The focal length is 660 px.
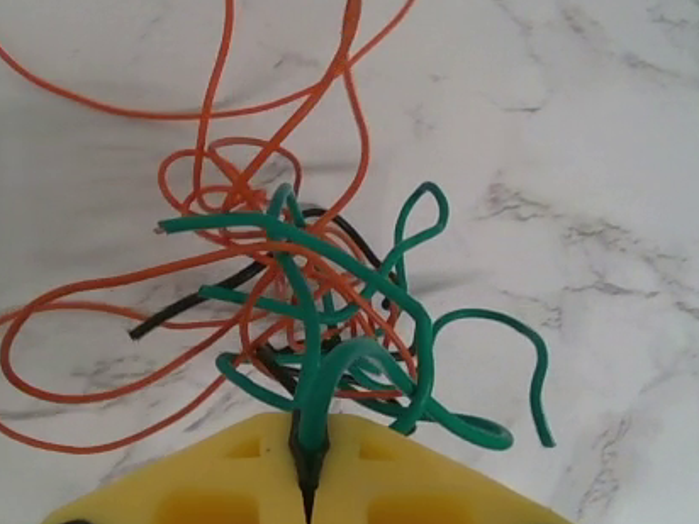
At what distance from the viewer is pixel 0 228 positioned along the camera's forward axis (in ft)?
0.58

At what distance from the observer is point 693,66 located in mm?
299

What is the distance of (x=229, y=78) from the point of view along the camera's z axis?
209 millimetres

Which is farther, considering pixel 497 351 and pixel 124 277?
pixel 497 351

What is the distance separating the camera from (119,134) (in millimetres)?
192

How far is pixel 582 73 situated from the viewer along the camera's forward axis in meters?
0.27

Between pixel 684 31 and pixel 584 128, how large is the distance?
0.08 metres

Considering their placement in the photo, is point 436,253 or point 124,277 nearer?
point 124,277

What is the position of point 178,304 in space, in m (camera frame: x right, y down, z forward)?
(-0.050, 0.012, 0.192)

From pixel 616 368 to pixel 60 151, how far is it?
0.21 meters

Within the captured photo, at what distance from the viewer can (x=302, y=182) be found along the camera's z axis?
0.705 ft

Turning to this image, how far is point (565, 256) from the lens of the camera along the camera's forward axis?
255 mm

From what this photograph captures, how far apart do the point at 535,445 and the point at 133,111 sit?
0.18 m

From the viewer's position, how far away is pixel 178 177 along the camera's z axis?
0.20 m

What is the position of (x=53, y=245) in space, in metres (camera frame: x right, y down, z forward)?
(-0.084, -0.005, 0.181)

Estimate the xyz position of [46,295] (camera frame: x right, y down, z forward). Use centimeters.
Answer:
(-8.4, 0.9, 17.8)

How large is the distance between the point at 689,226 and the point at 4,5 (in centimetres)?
26.9

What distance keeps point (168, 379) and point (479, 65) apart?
160 mm

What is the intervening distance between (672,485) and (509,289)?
102 mm

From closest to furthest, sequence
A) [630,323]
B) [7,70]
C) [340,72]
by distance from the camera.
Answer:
[7,70] → [340,72] → [630,323]

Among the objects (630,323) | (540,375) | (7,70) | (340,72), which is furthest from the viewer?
(630,323)

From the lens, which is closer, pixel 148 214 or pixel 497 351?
pixel 148 214

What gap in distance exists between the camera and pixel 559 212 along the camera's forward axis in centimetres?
25.7
